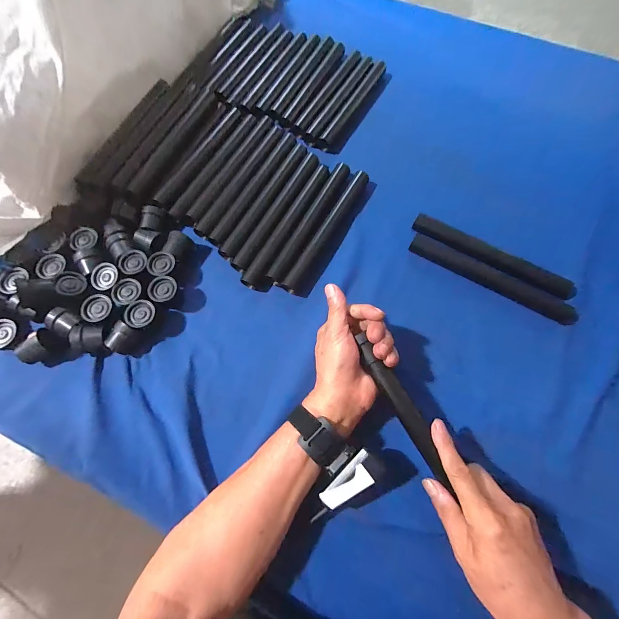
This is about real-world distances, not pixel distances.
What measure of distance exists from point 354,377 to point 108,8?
575 millimetres

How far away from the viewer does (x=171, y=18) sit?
1.598 feet

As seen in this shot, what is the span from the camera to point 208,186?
464mm

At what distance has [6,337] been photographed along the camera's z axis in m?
0.37

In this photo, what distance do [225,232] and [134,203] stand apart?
0.14 metres

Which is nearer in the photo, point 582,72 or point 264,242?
point 264,242

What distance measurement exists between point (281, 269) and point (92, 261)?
25.3 centimetres

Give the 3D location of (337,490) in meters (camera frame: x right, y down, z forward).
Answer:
(0.028, 0.178, 0.303)

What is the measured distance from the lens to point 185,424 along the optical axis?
35.9 centimetres

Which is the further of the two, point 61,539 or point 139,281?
point 61,539

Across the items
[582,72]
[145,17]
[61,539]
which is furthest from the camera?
[61,539]

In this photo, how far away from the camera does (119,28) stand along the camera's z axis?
0.43 meters

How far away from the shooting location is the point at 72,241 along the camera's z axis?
414 mm

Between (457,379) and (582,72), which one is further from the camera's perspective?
(582,72)

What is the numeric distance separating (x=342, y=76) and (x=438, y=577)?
2.438 ft

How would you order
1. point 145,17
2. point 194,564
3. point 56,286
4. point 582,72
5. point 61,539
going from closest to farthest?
point 194,564 < point 56,286 < point 145,17 < point 582,72 < point 61,539

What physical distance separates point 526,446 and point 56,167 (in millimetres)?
691

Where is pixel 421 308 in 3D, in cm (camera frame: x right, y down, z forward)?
(15.2, -0.1, 41.8)

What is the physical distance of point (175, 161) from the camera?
0.47 m

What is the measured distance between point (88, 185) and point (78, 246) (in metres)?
0.10

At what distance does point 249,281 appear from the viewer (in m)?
0.41

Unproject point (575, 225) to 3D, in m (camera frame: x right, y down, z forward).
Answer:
(0.410, -0.130, 0.475)

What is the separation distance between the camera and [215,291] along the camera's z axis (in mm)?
424
